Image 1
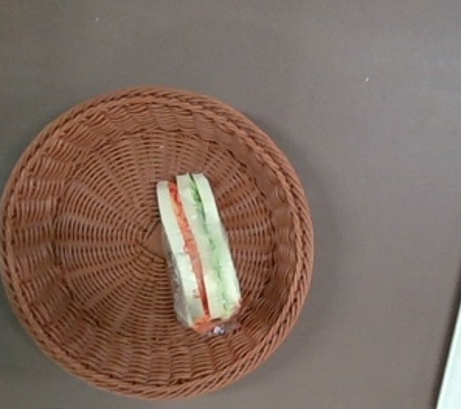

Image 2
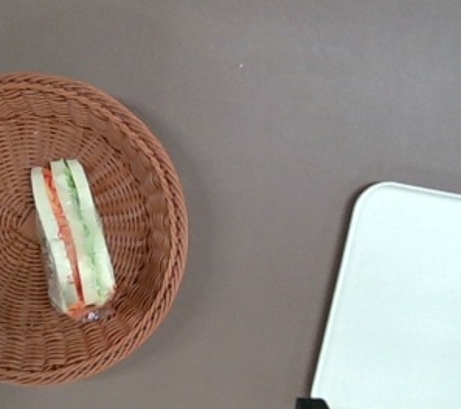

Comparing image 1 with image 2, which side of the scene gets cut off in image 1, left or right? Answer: right
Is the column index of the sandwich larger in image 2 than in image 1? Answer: no
